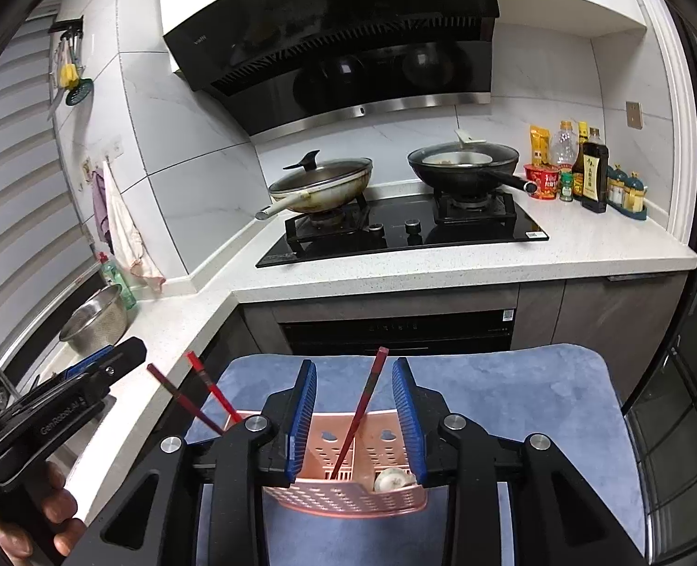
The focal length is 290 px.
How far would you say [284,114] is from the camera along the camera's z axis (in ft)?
2.919

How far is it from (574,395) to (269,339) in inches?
28.98

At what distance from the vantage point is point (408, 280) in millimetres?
582

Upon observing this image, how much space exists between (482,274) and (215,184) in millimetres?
829

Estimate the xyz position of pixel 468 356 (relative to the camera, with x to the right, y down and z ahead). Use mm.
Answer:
(191, 116, 423)

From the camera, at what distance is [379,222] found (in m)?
0.838

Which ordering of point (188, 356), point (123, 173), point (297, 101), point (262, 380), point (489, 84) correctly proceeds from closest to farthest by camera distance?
point (188, 356)
point (262, 380)
point (123, 173)
point (489, 84)
point (297, 101)

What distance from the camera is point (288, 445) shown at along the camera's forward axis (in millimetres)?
72

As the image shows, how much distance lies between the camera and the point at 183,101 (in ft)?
2.151

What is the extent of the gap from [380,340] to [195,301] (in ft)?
1.639

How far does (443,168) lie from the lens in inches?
25.29

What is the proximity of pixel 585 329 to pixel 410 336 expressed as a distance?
484mm

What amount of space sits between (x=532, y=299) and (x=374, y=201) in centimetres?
66.8

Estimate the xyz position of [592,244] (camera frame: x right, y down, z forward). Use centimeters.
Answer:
(58.6, -10.4, 50.7)

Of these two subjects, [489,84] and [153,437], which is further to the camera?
[489,84]

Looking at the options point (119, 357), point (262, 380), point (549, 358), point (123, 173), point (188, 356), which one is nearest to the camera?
point (119, 357)

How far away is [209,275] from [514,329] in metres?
0.840

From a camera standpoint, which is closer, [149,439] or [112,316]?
[149,439]

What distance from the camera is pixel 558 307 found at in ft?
1.800

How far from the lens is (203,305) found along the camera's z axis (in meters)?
0.668

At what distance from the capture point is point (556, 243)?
21.40 inches

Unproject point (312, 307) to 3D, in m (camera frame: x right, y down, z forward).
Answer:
(-0.086, 0.059, 0.687)

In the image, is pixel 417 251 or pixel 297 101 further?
pixel 297 101
